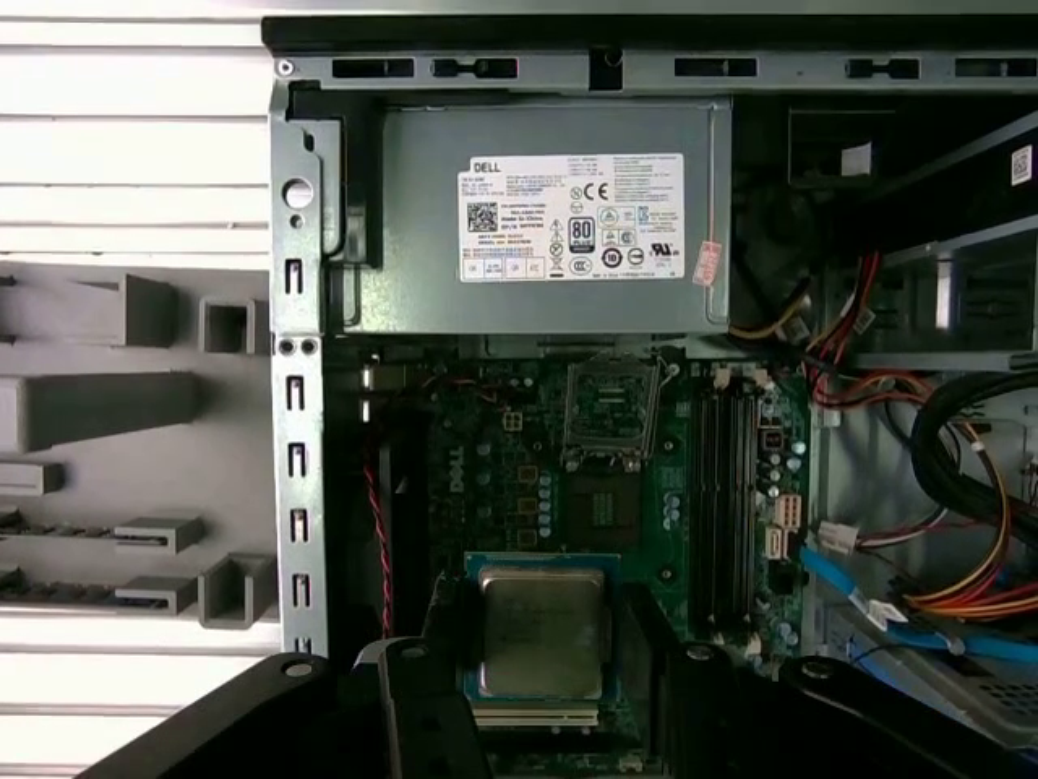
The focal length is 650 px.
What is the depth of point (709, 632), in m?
0.365
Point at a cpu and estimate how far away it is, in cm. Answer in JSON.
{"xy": [540, 628], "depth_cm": 15.6}
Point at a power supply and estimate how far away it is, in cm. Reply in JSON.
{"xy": [537, 213], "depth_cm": 22.1}
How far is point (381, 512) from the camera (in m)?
0.224
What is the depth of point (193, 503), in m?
0.383
